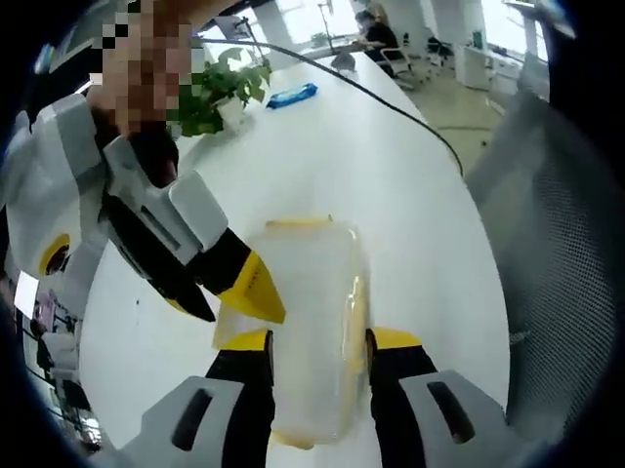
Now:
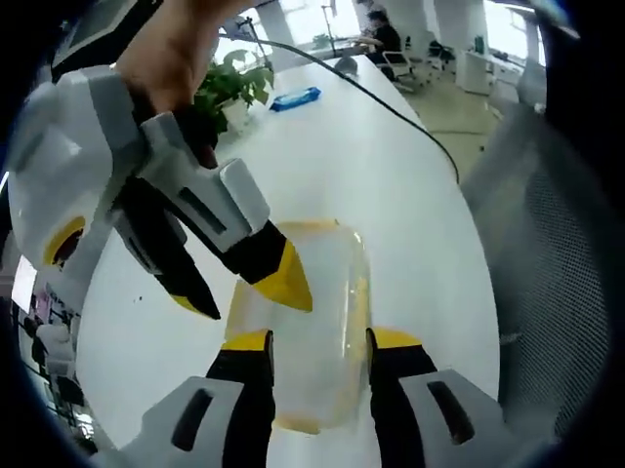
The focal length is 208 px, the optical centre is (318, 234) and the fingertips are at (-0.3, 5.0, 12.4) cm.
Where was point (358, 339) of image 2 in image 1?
[357, 341]
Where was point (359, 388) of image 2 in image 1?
[359, 392]
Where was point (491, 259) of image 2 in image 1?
[498, 256]
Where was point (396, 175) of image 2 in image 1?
[396, 171]
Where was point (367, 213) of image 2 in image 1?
[365, 210]
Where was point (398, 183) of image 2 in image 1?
[398, 178]
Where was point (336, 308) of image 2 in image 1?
[332, 308]
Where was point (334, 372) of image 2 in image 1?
[333, 377]
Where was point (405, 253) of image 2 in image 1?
[406, 250]
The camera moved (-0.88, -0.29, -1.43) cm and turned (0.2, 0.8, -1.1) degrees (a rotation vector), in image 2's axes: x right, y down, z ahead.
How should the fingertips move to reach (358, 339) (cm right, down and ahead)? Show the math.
Match in image 1: (357, 341)
Lens distortion: too large to triangulate
Estimated depth ~ 19.3 cm
Right of the camera ~ 4.2 cm
Down from the camera ~ 11.0 cm
Offset = (right, down, depth) - fingertips = (4.2, 11.0, 19.3) - (-0.3, 5.0, 12.4) = (4.5, 6.0, 6.9) cm
Would closing now pinch that exact spot? no
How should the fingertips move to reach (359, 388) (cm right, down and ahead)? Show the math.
Match in image 1: (359, 392)
Lens distortion: too large to triangulate
Estimated depth ~ 16.1 cm
Right of the camera ~ 4.1 cm
Down from the camera ~ 15.4 cm
Offset = (right, down, depth) - fingertips = (4.1, 15.4, 16.1) - (-0.3, 5.0, 12.4) = (4.4, 10.4, 3.7) cm
Would closing now pinch that exact spot? no
